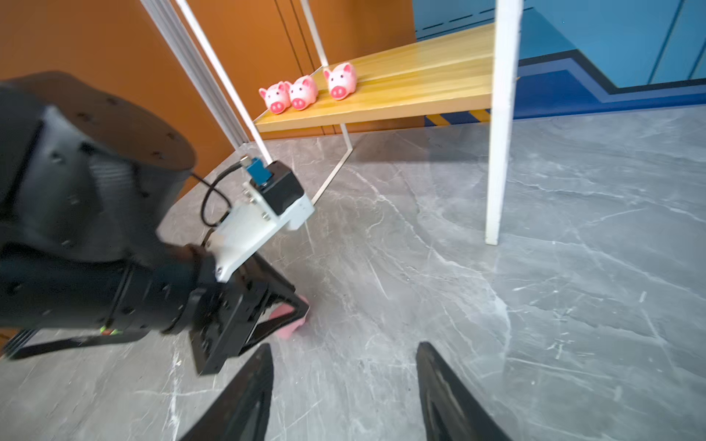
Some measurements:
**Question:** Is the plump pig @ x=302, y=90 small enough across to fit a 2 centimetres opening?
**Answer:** no

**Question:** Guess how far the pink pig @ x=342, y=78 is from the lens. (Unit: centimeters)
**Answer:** 26.8 centimetres

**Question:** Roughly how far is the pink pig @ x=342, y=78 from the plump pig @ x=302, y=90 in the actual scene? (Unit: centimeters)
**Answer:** 5.1 centimetres

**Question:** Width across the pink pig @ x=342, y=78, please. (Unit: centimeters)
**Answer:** 3.2 centimetres

